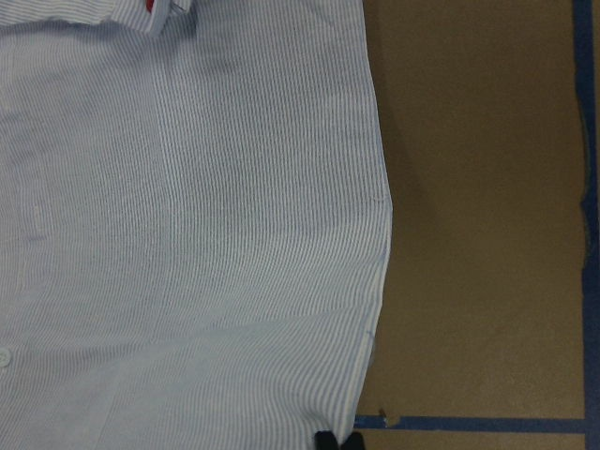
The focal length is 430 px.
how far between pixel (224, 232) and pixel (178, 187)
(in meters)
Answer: ~0.045 meters
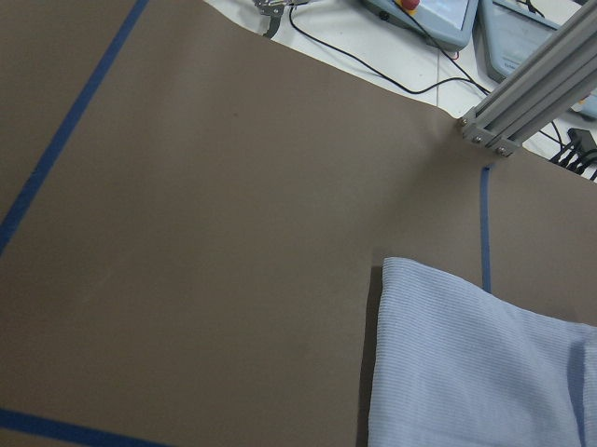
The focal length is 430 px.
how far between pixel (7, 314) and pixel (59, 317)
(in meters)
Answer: ~0.029 meters
